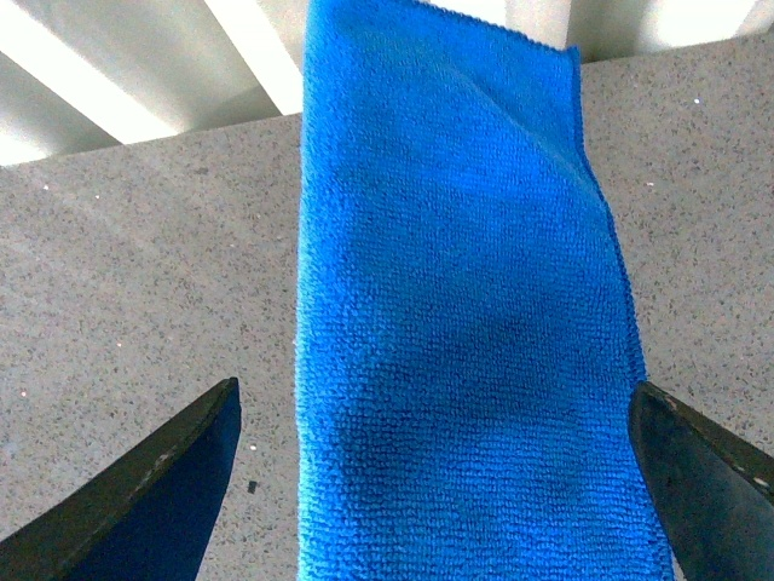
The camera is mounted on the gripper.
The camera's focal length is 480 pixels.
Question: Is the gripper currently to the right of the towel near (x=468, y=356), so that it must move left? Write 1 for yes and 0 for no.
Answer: 0

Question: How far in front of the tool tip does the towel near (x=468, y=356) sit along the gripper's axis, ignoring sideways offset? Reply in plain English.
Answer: Approx. 37 millimetres.

